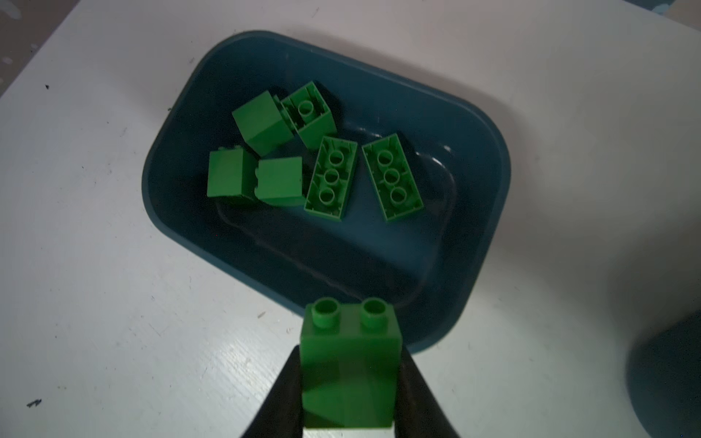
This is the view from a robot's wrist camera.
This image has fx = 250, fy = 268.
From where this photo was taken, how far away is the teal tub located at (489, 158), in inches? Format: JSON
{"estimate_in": 6.5}

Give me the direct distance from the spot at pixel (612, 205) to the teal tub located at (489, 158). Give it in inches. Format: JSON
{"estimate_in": 5.1}

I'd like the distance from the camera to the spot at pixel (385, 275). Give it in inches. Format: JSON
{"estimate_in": 8.3}

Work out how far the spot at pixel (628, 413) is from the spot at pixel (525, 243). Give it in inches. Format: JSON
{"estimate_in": 5.0}

